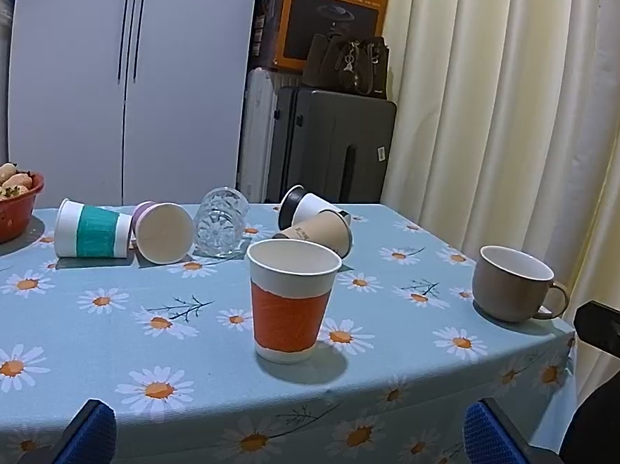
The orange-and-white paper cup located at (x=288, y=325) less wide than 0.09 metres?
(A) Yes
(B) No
A
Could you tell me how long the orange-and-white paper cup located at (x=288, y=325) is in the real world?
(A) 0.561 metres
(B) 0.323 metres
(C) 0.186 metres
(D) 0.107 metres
D
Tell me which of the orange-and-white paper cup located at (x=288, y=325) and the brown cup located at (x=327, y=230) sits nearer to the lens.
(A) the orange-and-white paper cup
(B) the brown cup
A
